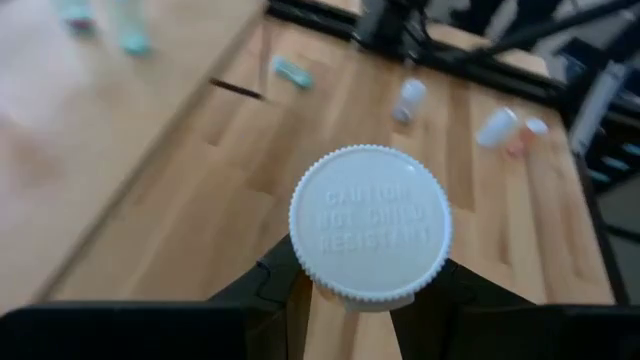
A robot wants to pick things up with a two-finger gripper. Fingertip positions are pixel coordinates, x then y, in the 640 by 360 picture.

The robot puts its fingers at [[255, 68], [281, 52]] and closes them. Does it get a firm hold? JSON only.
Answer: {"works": false, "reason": "slips"}

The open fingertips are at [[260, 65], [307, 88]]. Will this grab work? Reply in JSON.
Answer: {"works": false, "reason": "slips"}

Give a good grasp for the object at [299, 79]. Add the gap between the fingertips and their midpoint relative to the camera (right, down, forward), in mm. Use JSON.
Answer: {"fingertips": [[268, 59], [313, 83]], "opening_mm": 87, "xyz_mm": [-51, -181, 525]}

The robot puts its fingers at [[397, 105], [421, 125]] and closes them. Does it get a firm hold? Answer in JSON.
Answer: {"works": false, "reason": "slips"}

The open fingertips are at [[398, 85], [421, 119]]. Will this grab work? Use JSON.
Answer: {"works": true}

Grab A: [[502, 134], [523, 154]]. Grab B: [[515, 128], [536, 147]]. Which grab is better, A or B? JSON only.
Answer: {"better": "B", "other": "slips"}

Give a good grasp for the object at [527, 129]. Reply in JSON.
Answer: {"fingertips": [[514, 127], [537, 148]]}

